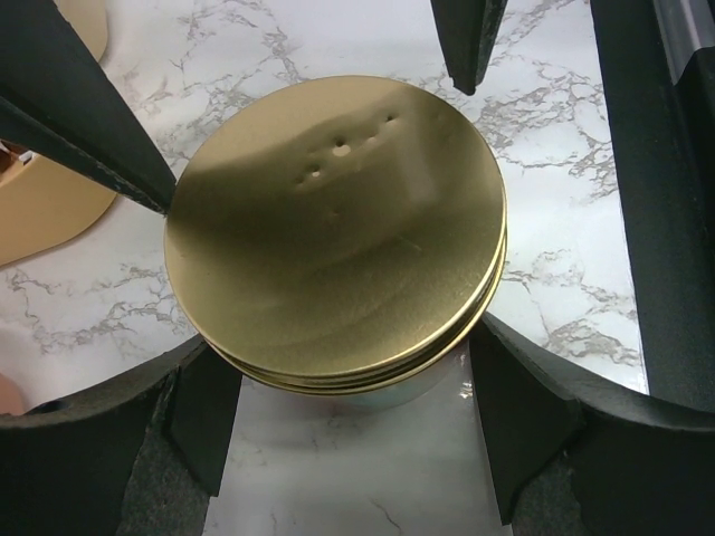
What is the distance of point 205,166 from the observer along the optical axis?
110 millimetres

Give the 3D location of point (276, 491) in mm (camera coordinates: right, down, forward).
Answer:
(-28, 72, 141)

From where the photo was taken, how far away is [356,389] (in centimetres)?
9.3

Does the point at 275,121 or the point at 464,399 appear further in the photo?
the point at 464,399

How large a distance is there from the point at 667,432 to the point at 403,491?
0.329 ft

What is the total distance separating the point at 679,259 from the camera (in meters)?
0.158

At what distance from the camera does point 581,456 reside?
0.072 meters

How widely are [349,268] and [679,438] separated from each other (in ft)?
0.204

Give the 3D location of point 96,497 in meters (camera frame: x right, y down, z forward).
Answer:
(-0.039, 0.034, 0.064)

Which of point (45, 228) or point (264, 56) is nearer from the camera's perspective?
point (45, 228)

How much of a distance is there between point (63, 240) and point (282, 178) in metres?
0.141

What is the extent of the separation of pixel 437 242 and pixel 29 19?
91 millimetres

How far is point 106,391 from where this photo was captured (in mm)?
83

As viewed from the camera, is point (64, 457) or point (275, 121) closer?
point (64, 457)

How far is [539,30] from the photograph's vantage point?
0.211m

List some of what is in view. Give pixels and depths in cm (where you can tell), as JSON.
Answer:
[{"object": "jar", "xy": [369, 398]}, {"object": "gold lid", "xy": [336, 229], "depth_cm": 9.8}]

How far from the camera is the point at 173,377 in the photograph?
0.090m

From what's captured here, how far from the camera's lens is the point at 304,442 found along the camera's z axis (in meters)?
0.146
